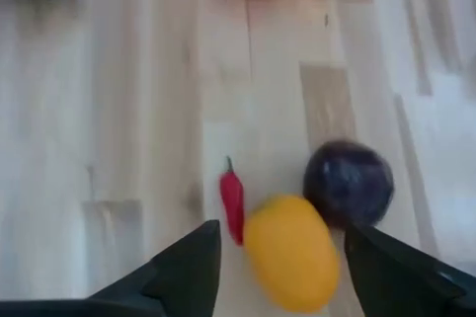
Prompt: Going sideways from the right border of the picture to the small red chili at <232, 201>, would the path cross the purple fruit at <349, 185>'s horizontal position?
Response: yes

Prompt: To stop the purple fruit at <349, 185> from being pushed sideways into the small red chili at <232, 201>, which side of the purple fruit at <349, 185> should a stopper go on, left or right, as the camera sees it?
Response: left

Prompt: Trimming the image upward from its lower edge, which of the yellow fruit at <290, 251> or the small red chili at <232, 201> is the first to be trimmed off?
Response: the yellow fruit

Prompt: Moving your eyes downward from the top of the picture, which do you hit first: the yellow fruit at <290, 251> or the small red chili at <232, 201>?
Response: the small red chili

